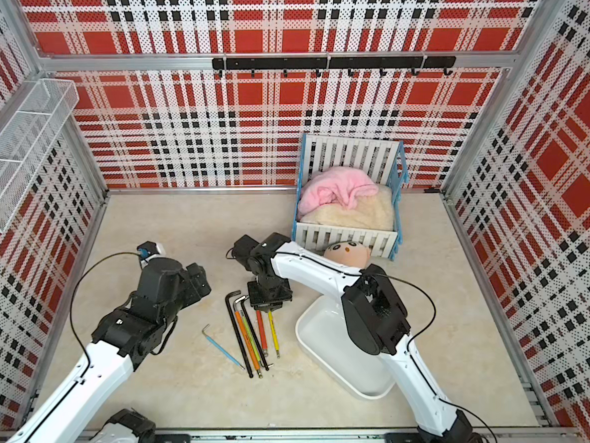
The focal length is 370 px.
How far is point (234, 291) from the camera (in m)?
0.993
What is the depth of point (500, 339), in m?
0.923
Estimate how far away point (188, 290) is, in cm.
70.4
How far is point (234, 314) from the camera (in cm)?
94.6
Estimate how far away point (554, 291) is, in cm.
83.3
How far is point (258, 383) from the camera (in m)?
0.843
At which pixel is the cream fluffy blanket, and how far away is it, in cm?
(375, 210), 106.3 cm
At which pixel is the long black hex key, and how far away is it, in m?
(227, 298), 0.971 m
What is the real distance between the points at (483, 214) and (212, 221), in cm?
82.3
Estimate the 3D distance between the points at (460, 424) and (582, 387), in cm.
33.7
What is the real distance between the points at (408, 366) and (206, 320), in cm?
50.7
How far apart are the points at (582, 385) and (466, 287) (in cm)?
31.1
